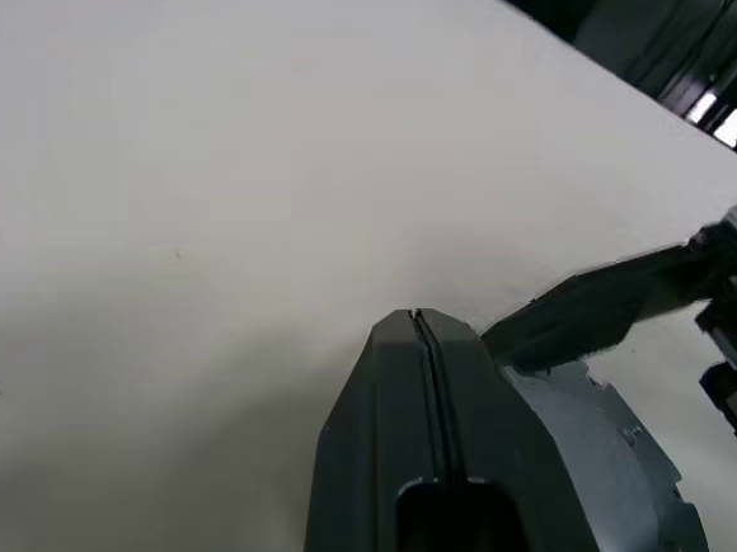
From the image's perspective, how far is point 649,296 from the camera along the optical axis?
0.444 ft

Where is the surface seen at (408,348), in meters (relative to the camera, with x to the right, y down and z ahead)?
(0.006, 0.011, 0.075)

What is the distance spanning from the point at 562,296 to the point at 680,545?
0.219ft

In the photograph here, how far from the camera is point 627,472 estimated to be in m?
0.120

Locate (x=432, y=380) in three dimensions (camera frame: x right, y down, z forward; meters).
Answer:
(0.009, 0.014, 0.069)

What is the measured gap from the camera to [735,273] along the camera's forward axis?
0.130 metres

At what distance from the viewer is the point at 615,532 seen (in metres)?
0.110

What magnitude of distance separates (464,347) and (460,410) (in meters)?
0.014

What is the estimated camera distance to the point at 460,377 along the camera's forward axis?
0.069 meters

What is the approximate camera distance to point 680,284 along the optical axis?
136mm

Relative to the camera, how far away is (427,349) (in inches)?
2.96

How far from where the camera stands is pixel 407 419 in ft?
0.206

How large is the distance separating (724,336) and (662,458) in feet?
0.127

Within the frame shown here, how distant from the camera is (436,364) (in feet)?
0.236

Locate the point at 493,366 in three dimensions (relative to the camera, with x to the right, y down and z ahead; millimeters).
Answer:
(18, 13, 73)

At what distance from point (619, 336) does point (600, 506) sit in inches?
1.92
